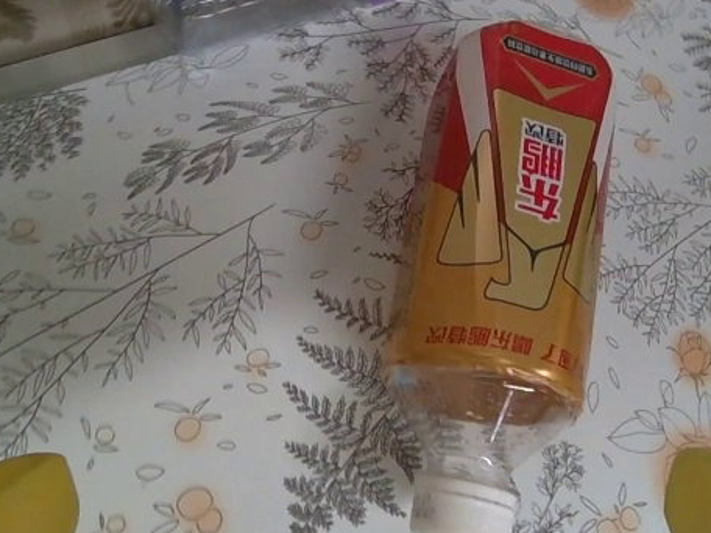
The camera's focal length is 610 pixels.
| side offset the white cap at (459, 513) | 2.6 cm right |
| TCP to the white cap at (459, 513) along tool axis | 5.2 cm |
